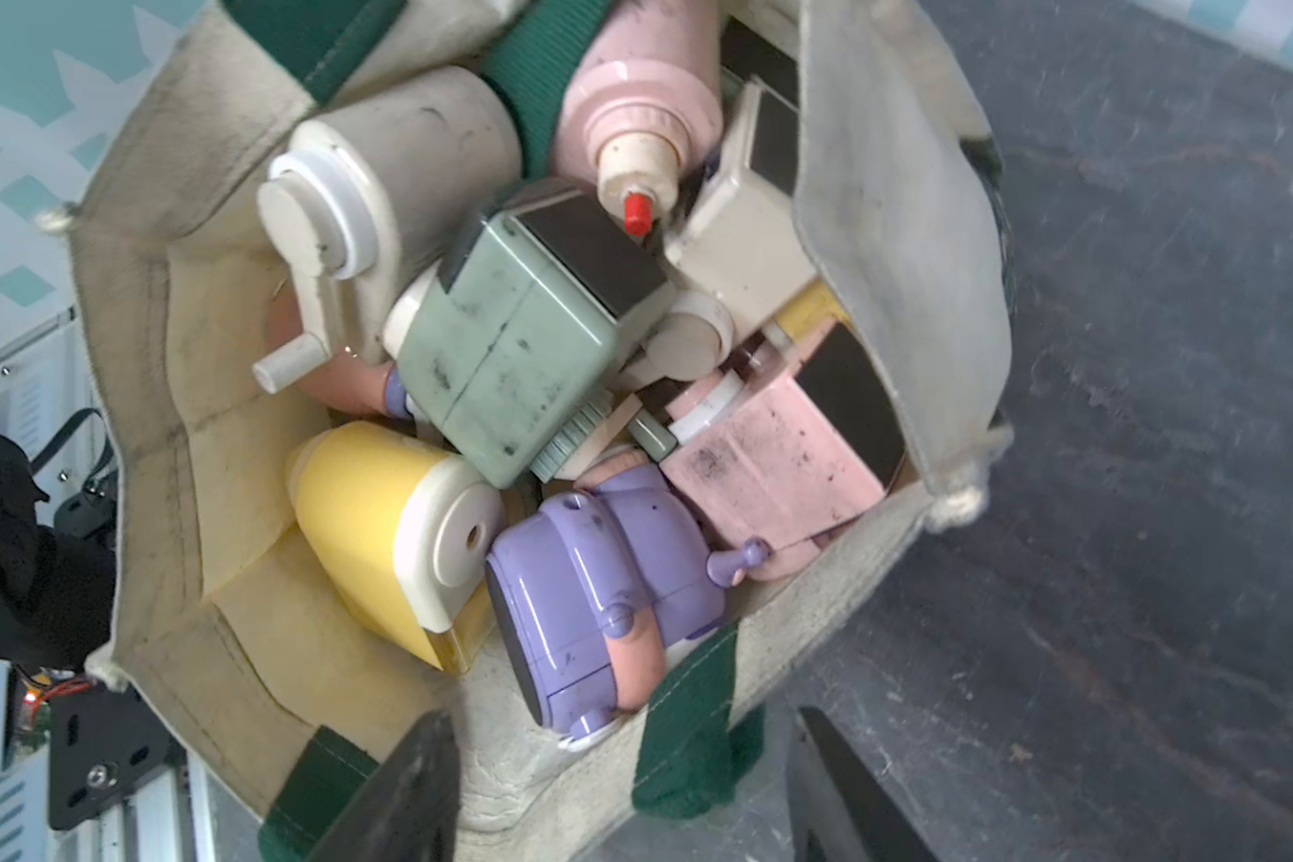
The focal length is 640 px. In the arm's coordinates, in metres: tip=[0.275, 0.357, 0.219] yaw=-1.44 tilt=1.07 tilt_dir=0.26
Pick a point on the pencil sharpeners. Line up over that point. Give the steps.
Pencil sharpeners: pixel (548, 396)
Going straight down, the gripper lands at: (745, 826)
Error right in the image ≈ -0.035 m
Error up in the image ≈ 0.095 m
Image right, in the arm's axes = (cos(yaw), sin(yaw)) = (cos(-1.44), sin(-1.44)) = (0.130, -0.991)
Image up, in the arm's axes = (-sin(yaw), cos(yaw)) = (0.991, 0.130)
Move = error right × image right + error up × image up = -0.035 × (0.130, -0.991) + 0.095 × (0.991, 0.130) = (0.090, 0.047) m
Target = tip + move = (0.275, 0.357) + (0.090, 0.047) = (0.365, 0.404) m
Distance to move = √(0.090² + 0.047²) = 0.102 m
Lined up already (within 0.02 m)? 0.102 ≥ 0.02, so no
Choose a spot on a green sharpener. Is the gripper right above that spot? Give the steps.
Green sharpener: pixel (514, 346)
Going straight down, the gripper lands at: (745, 826)
Error right in the image ≈ -0.043 m
Error up in the image ≈ 0.105 m
Image right, in the arm's axes = (cos(yaw), sin(yaw)) = (cos(-1.44), sin(-1.44)) = (0.130, -0.991)
Image up, in the arm's axes = (-sin(yaw), cos(yaw)) = (0.991, 0.130)
Move = error right × image right + error up × image up = -0.043 × (0.130, -0.991) + 0.105 × (0.991, 0.130) = (0.098, 0.056) m
Target = tip + move = (0.275, 0.357) + (0.098, 0.056) = (0.373, 0.413) m
Distance to move = √(0.098² + 0.056²) = 0.113 m
Lined up (within 0.02 m)? 0.113 ≥ 0.02, so no
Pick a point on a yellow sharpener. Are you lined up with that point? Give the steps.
Yellow sharpener: pixel (382, 532)
Going straight down, the gripper lands at: (745, 826)
Error right in the image ≈ -0.101 m
Error up in the image ≈ 0.073 m
Image right, in the arm's axes = (cos(yaw), sin(yaw)) = (cos(-1.44), sin(-1.44)) = (0.130, -0.991)
Image up, in the arm's axes = (-sin(yaw), cos(yaw)) = (0.991, 0.130)
Move = error right × image right + error up × image up = -0.101 × (0.130, -0.991) + 0.073 × (0.991, 0.130) = (0.059, 0.110) m
Target = tip + move = (0.275, 0.357) + (0.059, 0.110) = (0.334, 0.467) m
Distance to move = √(0.059² + 0.110²) = 0.125 m
Lined up (within 0.02 m)? 0.125 ≥ 0.02, so no
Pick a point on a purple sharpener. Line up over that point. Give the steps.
Purple sharpener: pixel (597, 603)
Going straight down, the gripper lands at: (745, 826)
Error right in the image ≈ -0.031 m
Error up in the image ≈ 0.050 m
Image right, in the arm's axes = (cos(yaw), sin(yaw)) = (cos(-1.44), sin(-1.44)) = (0.130, -0.991)
Image up, in the arm's axes = (-sin(yaw), cos(yaw)) = (0.991, 0.130)
Move = error right × image right + error up × image up = -0.031 × (0.130, -0.991) + 0.050 × (0.991, 0.130) = (0.046, 0.037) m
Target = tip + move = (0.275, 0.357) + (0.046, 0.037) = (0.321, 0.394) m
Distance to move = √(0.046² + 0.037²) = 0.059 m
Lined up already (within 0.02 m)? 0.059 ≥ 0.02, so no
